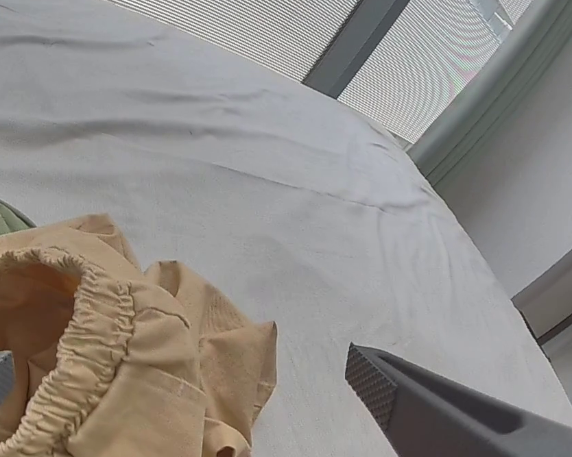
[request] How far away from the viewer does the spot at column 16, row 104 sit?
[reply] around 13 inches
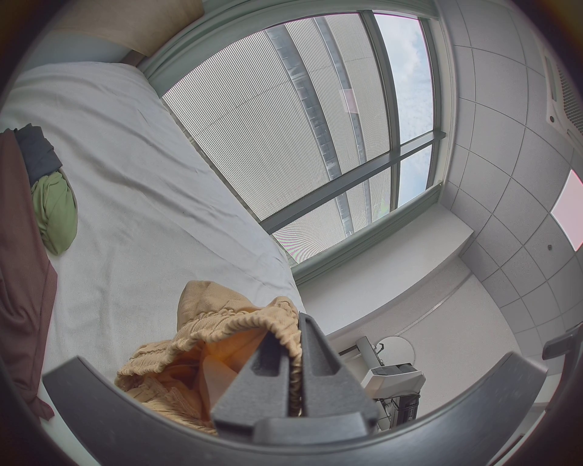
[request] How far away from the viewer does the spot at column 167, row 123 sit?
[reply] around 23 inches
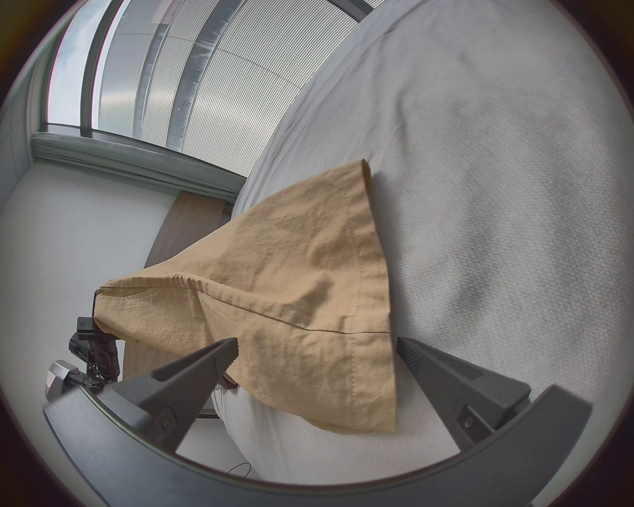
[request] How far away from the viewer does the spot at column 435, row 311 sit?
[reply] around 3 inches
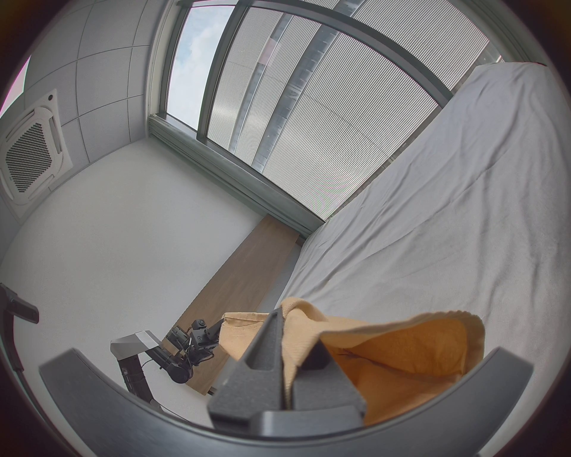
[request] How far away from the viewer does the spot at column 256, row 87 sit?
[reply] around 39 inches
